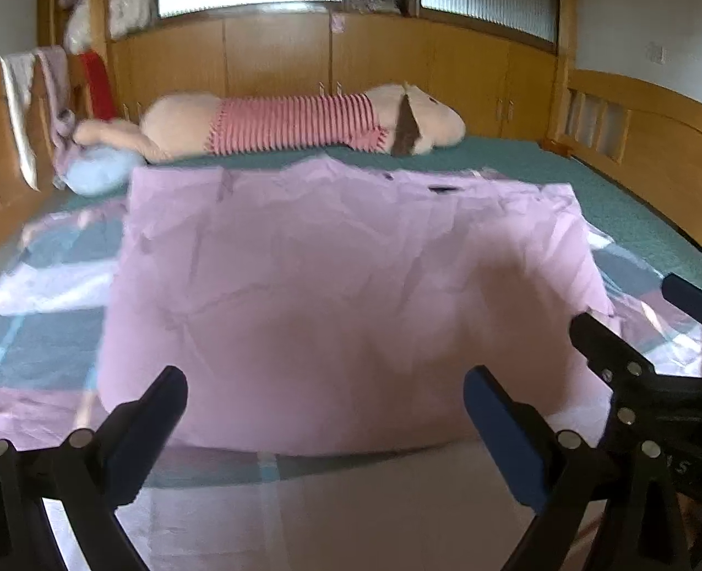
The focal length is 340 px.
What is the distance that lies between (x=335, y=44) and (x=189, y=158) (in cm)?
65.8

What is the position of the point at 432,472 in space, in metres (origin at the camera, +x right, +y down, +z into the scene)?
(0.065, 0.144, 0.228)

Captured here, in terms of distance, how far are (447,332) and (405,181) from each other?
212mm

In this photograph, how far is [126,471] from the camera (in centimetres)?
5.8

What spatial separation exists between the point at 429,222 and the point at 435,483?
22.5 centimetres

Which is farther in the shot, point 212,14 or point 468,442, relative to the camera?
point 212,14

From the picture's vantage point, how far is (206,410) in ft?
0.707

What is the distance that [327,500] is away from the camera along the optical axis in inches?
8.65

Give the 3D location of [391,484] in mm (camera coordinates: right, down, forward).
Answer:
(33, 150, 224)

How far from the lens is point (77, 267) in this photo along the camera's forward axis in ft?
1.470

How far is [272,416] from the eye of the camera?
222 millimetres

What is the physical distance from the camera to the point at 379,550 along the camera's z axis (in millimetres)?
178

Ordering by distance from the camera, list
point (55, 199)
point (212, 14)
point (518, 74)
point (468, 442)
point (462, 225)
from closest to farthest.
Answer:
point (468, 442) → point (462, 225) → point (55, 199) → point (212, 14) → point (518, 74)

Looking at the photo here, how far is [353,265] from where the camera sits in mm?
262

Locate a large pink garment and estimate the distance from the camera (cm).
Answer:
[341,302], 24.4 cm

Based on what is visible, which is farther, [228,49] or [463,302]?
[228,49]

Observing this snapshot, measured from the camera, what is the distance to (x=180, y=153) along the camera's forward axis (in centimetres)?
86.0

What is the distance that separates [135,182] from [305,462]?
0.329m
